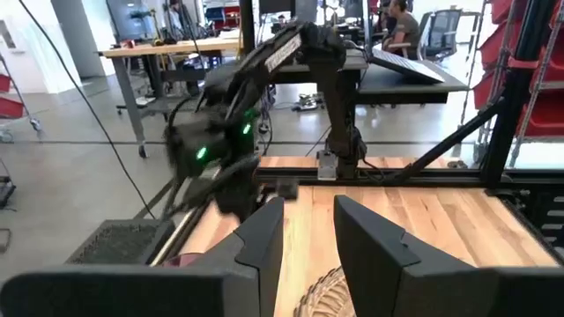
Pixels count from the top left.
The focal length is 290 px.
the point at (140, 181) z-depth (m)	2.43
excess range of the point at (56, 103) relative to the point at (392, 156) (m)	2.33
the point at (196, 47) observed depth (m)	2.37
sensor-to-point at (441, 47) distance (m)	3.72
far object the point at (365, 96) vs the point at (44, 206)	point at (44, 206)
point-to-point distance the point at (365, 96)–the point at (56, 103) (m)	5.86
